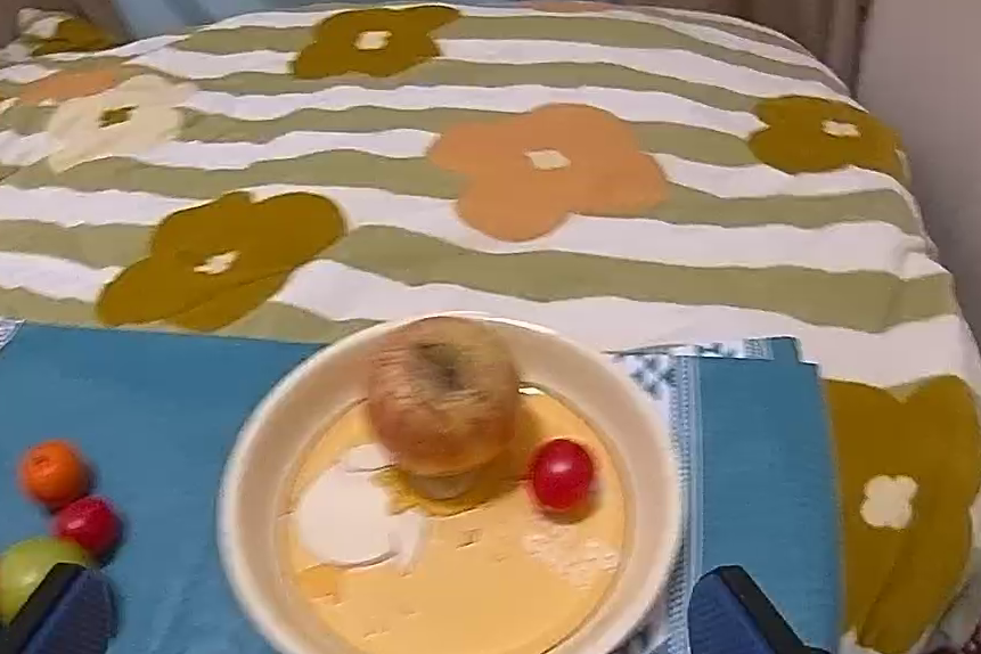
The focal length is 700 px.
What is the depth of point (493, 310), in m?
0.675
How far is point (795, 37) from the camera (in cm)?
116.1
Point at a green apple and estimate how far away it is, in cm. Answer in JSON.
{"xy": [22, 567], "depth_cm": 27.6}
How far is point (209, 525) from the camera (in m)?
0.337
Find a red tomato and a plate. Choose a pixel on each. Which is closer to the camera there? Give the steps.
Red tomato: pixel (560, 475), depth ≈ 29.5 cm
Plate: pixel (300, 408), depth ≈ 34.6 cm
Depths: 29.5 < 34.6
Closer: red tomato
